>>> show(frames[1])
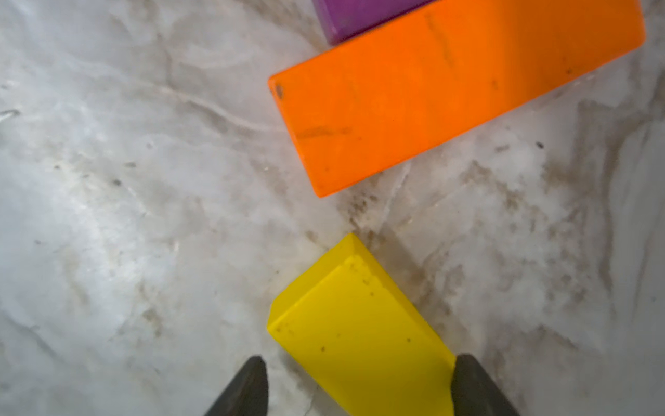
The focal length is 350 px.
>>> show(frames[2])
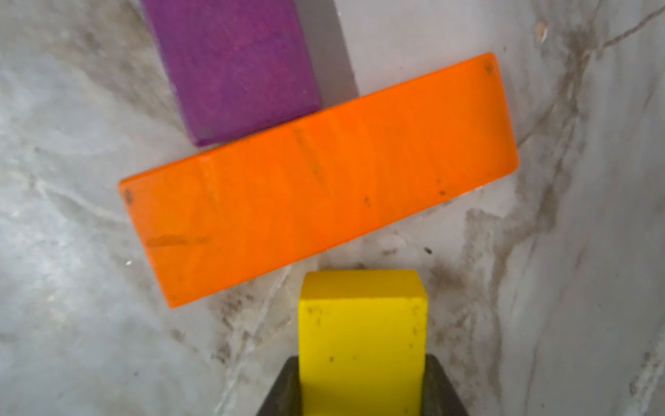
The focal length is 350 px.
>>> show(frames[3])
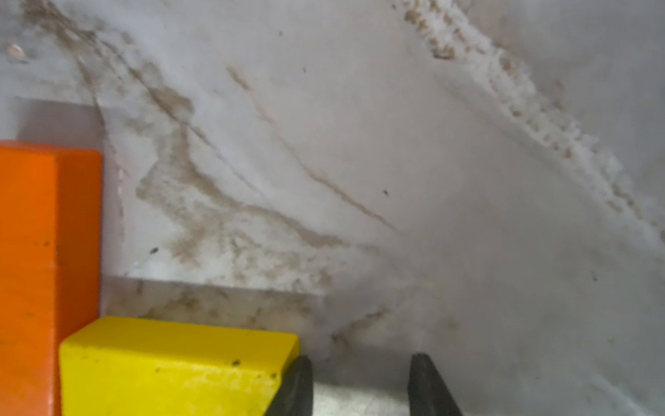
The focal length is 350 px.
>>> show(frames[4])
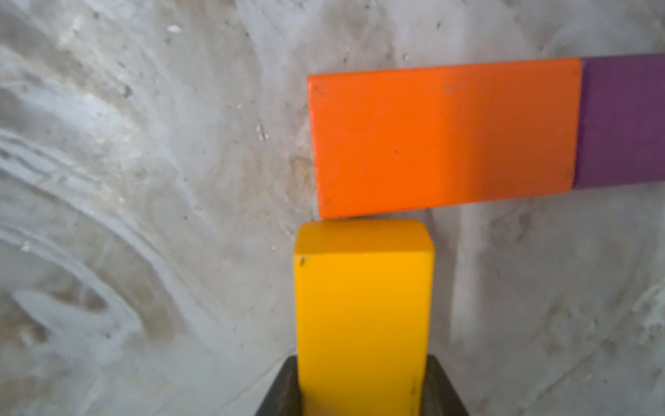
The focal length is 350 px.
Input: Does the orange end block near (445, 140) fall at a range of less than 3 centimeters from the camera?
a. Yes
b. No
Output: b
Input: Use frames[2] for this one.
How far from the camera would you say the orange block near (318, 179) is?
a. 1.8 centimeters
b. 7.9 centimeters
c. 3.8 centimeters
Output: b
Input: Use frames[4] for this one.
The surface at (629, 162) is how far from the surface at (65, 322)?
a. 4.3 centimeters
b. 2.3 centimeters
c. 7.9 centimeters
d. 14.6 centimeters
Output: d
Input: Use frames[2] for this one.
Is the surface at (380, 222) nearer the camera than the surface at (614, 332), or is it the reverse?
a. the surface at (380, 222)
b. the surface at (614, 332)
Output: a
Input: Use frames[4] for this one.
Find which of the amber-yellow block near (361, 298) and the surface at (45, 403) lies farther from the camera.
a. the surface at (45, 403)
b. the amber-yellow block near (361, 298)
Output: a
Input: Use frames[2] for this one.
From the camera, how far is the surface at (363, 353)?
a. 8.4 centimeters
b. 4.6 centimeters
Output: a
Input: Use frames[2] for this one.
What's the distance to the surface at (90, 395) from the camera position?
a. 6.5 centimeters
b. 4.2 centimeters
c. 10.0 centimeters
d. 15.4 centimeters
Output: c
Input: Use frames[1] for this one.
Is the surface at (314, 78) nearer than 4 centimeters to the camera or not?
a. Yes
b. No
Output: b
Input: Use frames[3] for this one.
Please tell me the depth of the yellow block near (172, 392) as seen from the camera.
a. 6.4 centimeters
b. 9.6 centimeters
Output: b
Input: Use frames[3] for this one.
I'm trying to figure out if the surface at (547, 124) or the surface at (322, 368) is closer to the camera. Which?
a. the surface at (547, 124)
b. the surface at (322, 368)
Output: a
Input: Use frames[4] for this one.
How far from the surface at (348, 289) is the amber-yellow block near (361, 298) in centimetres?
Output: 0.3 centimeters
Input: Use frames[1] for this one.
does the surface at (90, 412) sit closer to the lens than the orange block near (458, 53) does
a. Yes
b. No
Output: b
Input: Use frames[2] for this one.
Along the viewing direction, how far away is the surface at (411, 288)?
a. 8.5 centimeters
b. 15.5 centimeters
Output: a
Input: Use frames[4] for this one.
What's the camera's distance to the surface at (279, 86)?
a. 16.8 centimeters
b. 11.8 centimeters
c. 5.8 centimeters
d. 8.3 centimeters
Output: d
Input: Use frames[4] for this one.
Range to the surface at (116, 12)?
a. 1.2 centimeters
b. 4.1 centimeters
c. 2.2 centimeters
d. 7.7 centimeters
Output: d
